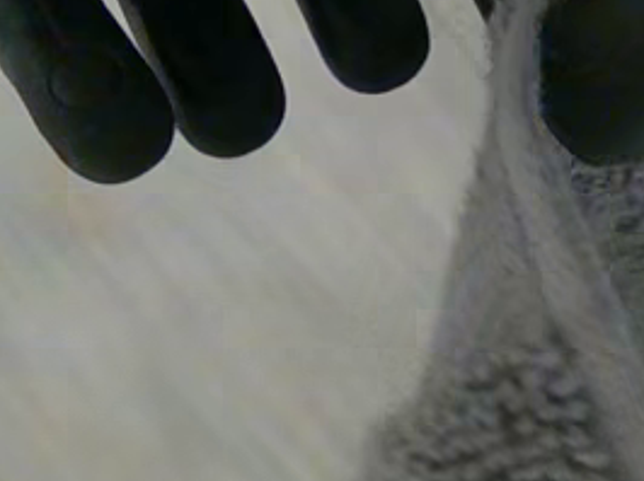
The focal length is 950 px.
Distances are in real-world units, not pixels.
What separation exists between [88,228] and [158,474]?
135 millimetres

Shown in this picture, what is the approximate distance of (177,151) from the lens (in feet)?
1.75

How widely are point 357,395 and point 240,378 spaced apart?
0.07 m

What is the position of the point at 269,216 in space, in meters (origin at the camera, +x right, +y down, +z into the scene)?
(-0.029, -0.014, 0.538)

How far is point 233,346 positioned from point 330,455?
79 mm

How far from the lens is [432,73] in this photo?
1.866 ft

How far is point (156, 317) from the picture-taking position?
20.44 inches

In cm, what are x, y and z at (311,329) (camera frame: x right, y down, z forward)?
(-0.5, 4.9, 53.5)

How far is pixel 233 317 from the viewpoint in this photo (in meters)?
0.53

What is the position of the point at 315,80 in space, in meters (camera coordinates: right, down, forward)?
(-0.003, -0.094, 0.555)

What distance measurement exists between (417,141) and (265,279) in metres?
0.12

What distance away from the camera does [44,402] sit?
50.3 cm

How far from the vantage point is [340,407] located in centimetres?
53.2

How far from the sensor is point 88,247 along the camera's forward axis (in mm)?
517

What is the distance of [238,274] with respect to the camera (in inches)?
20.91

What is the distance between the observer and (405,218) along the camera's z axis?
55.4 cm
